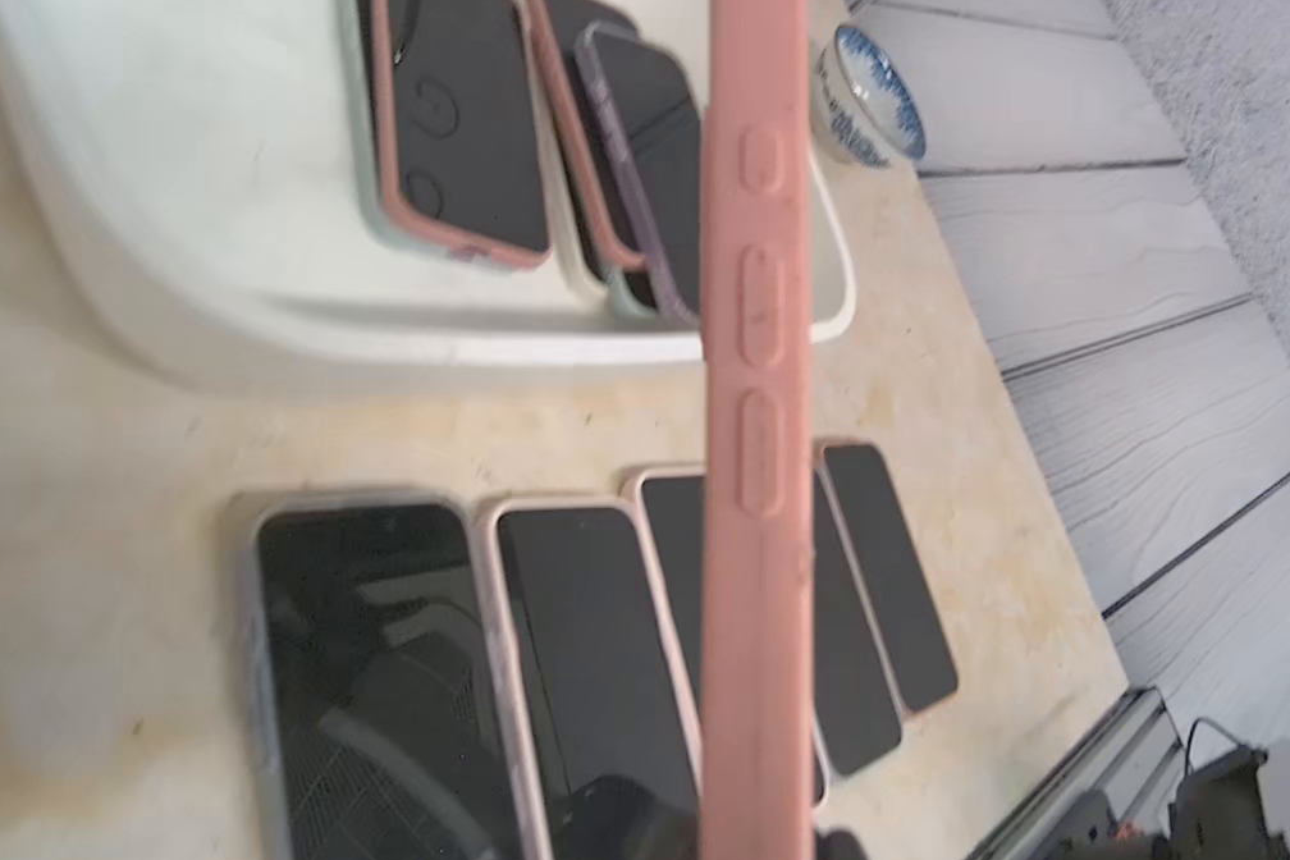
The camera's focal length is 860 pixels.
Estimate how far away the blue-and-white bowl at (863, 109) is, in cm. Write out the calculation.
Physical size ≈ 10.0 cm
Opposite edges: (828, 42), (888, 162)
Size in the image = √((888 - 828)² + (162 - 42)²) = 134 px
Distance from the camera = focal length × physical size / size in the image = 860 × 10.0 / 134 = 64.2 cm
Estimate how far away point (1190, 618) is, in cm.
74.6
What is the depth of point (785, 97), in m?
0.08
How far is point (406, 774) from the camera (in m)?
0.25
